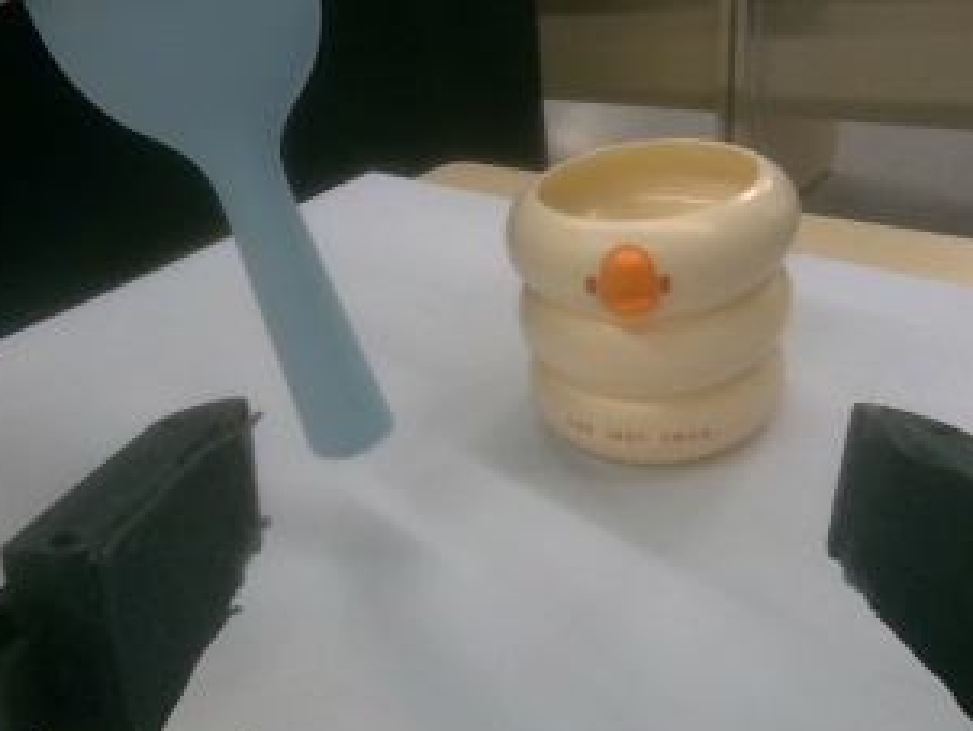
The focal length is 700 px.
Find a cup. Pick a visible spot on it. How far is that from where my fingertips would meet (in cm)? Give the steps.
Where the fingertips would meet: at (534, 427), depth ≈ 11.2 cm
Cup: at (652, 223), depth ≈ 21.8 cm
Ahead = object depth − fingertip depth = 21.8 − 11.2 = 10.6 cm
Right of the fingertips ≈ 4.5 cm
Down from the fingertips ≈ -5.7 cm
Distance = √(ahead² + right² + down²) = √(10.6² + 4.5² + (-5.7)²) = 12.8 cm
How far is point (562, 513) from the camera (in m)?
0.26
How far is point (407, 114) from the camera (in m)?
0.96
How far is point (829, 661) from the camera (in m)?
0.20
